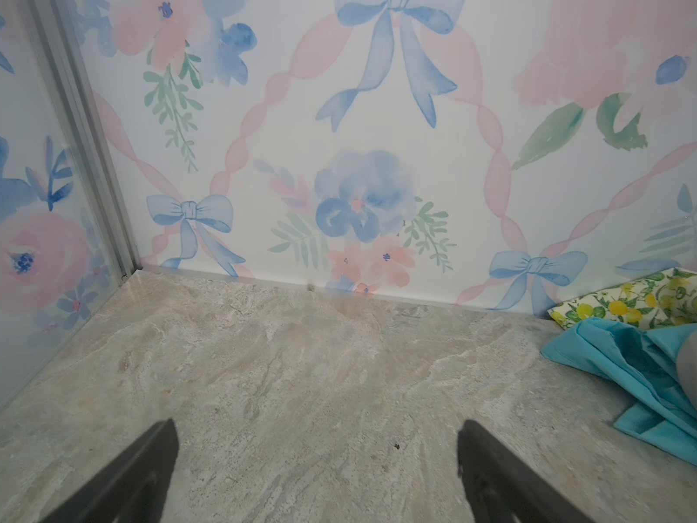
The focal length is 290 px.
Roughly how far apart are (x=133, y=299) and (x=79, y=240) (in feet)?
0.379

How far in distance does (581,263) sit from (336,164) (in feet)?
1.366

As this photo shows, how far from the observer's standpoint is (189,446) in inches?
10.64

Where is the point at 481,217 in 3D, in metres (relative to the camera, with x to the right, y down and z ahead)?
(0.197, -0.061, 0.468)

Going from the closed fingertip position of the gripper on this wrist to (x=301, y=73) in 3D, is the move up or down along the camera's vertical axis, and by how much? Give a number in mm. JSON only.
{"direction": "up", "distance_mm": 273}

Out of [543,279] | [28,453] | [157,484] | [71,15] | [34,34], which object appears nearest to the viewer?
[157,484]

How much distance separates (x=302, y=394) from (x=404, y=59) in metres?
0.392

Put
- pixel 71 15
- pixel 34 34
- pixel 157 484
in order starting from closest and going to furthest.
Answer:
pixel 157 484
pixel 34 34
pixel 71 15

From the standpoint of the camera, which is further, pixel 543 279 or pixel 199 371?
pixel 543 279

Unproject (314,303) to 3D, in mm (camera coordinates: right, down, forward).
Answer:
(-57, 63, 466)

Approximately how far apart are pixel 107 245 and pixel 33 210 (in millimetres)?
123

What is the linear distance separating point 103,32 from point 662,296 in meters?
0.853

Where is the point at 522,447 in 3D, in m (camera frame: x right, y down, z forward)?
(0.185, 0.189, 0.335)

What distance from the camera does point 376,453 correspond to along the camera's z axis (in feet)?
0.988

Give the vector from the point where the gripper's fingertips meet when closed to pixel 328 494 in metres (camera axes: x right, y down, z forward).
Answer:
(-0.008, 0.147, 0.172)

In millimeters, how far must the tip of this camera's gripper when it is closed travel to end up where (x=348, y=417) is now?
259

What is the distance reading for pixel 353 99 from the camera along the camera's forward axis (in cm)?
38.3

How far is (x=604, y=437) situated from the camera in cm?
36.3

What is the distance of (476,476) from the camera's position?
0.285ft

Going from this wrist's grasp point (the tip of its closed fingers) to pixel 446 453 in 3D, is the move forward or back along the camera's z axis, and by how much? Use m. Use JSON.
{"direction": "forward", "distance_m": 0.223}

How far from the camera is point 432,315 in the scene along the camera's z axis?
0.484 metres

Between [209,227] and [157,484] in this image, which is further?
[209,227]

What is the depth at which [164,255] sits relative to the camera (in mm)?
494

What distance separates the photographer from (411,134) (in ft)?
1.333

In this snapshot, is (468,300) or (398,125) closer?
(398,125)

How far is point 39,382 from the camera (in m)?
0.289

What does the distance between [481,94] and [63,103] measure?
53.0 centimetres
